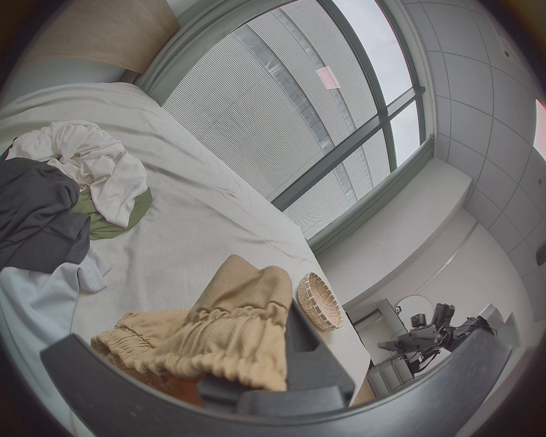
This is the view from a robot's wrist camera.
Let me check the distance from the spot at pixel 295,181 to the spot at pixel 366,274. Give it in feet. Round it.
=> 5ft
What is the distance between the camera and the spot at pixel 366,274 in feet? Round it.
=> 5ft
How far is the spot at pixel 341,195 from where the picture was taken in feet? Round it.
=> 5ft
